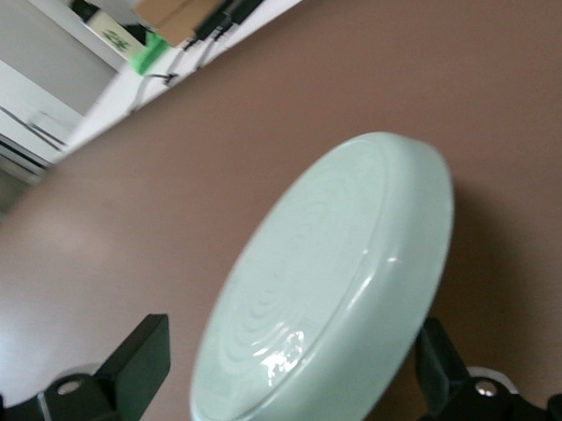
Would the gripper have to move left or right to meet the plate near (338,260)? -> right
